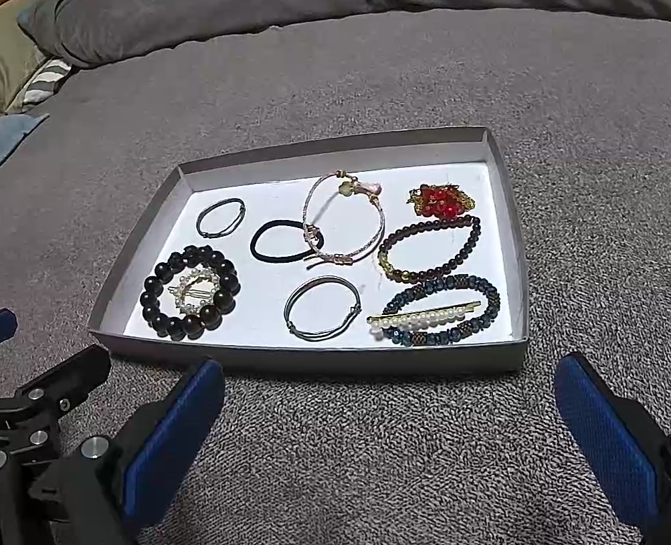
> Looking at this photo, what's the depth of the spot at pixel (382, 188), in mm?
Roughly 328 mm
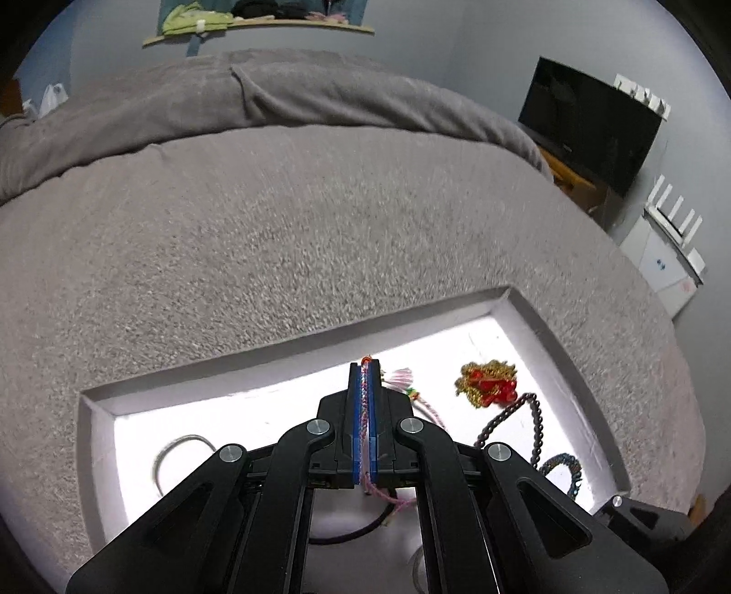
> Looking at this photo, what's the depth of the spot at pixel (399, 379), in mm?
Roughly 165 mm
